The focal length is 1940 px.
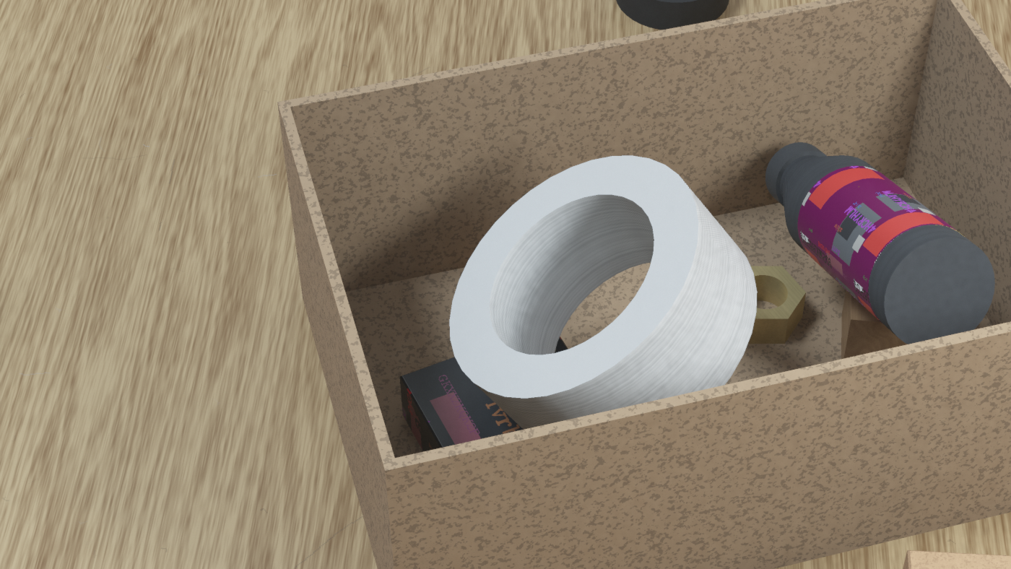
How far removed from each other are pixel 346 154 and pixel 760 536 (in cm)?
23.8

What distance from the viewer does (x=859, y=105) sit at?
2.933 ft

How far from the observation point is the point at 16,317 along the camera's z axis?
886mm

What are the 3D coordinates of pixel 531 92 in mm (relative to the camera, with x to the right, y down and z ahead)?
(11, -83, 833)

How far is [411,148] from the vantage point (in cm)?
83.8

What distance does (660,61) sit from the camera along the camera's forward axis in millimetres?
840

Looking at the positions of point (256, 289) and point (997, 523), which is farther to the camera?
point (256, 289)

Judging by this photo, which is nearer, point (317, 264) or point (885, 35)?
point (317, 264)

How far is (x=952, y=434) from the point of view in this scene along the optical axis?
2.467ft

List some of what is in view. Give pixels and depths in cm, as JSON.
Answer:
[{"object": "bottle", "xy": [882, 244], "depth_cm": 76.2}]

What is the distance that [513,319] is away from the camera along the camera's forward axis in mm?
791

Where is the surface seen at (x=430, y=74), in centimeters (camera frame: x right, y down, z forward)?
(-3.2, -8.8, 81.6)

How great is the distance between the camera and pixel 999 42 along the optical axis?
1011 millimetres

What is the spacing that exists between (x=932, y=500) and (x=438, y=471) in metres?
0.222

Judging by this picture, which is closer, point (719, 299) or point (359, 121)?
point (719, 299)

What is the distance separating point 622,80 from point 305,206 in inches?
6.23

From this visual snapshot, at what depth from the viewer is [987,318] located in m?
0.875

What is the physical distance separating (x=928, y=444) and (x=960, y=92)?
7.21 inches
